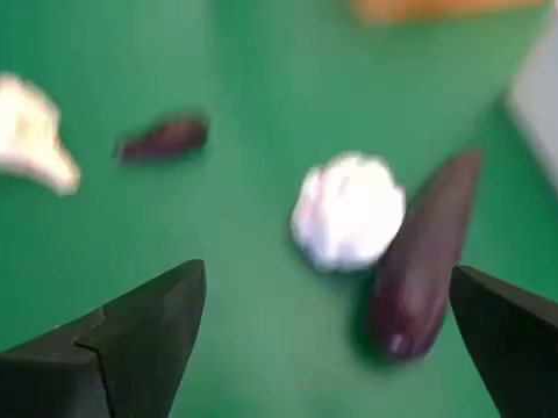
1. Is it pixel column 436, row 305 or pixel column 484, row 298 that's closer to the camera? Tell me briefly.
Pixel column 484, row 298, it seems.
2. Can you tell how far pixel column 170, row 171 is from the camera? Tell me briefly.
About 0.238 m.
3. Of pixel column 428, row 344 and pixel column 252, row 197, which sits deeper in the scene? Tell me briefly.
Pixel column 252, row 197 is the more distant one.
